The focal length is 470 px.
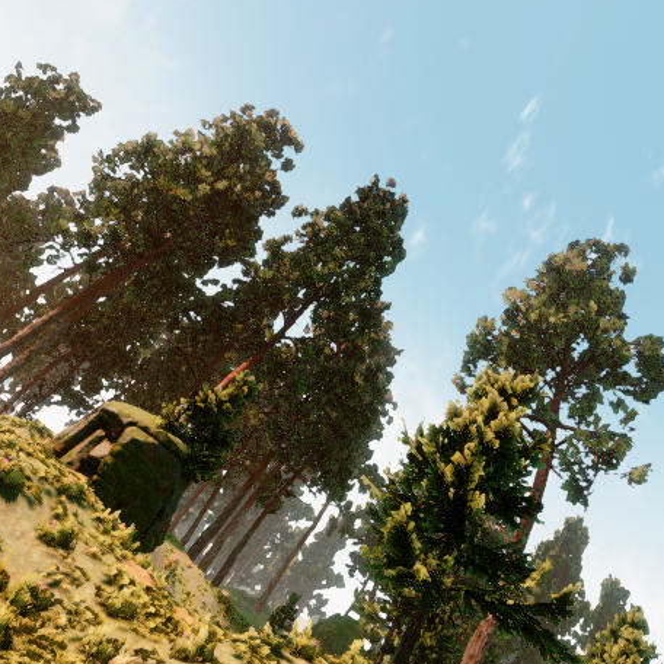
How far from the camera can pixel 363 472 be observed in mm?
72774

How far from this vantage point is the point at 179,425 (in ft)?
53.9

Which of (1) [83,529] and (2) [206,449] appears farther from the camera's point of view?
(2) [206,449]

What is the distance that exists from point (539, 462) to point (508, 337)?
39947mm

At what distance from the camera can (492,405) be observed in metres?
14.1

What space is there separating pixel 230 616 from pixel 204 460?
1568 cm

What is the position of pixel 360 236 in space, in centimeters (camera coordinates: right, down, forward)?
(229, -723, 3449)

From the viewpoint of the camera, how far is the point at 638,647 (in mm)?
11571

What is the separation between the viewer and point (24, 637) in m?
6.56

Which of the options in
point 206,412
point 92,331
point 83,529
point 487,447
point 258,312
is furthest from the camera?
point 92,331

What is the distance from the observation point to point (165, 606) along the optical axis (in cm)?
921

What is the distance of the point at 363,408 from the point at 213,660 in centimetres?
3725

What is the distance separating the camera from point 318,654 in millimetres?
9037

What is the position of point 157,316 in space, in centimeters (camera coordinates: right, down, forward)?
(-1780, -181, 5113)

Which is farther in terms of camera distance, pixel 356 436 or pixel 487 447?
pixel 356 436

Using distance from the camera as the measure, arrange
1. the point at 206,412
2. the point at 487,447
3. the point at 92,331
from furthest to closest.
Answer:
1. the point at 92,331
2. the point at 206,412
3. the point at 487,447

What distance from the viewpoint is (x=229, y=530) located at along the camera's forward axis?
188ft

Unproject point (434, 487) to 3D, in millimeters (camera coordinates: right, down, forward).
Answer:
(2976, 4340, 13262)

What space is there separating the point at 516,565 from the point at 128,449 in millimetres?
12047

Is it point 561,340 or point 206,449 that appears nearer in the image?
point 206,449

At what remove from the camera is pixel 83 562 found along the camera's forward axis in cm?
906

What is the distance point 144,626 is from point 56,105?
59917 mm

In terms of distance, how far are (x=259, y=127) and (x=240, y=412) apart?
151 ft
